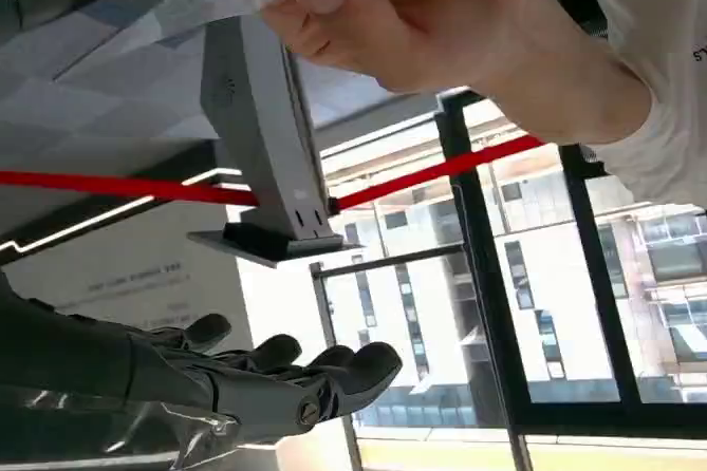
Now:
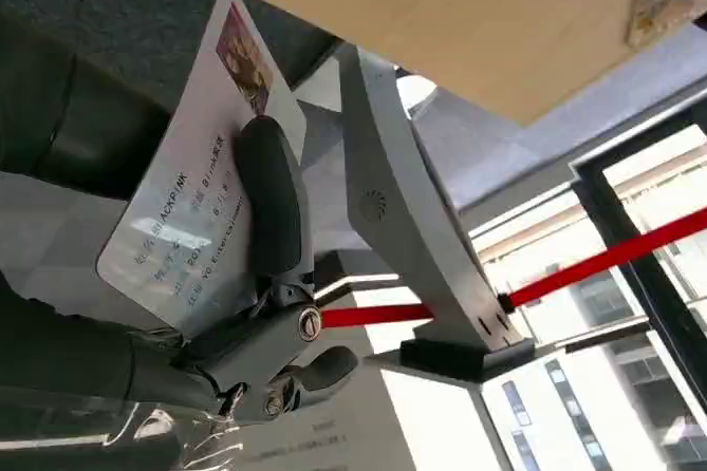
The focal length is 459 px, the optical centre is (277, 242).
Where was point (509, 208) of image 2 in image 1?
[379, 128]
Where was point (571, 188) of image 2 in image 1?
[433, 119]
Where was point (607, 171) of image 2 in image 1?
[466, 110]
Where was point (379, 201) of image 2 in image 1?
[230, 88]
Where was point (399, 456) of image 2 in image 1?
[240, 335]
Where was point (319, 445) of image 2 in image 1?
[171, 322]
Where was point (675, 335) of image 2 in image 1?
[479, 259]
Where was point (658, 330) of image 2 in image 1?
[468, 252]
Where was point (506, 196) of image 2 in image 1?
[378, 117]
